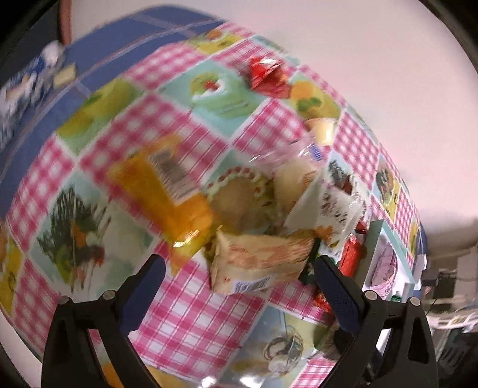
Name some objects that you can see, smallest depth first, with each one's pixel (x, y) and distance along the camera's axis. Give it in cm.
1. orange snack package: [152, 176]; 11.9 cm
2. beige snack package: [242, 263]; 12.8 cm
3. beige snack package: [292, 178]; 16.8 cm
4. clear plastic snack bag: [292, 167]; 16.8 cm
5. red candy wrapper: [268, 78]; 19.9 cm
6. pink wrapped snack: [385, 273]; 21.2 cm
7. red candy wrapper: [353, 252]; 22.0 cm
8. red candy wrapper: [361, 228]; 22.6 cm
9. light green box: [378, 228]; 23.1 cm

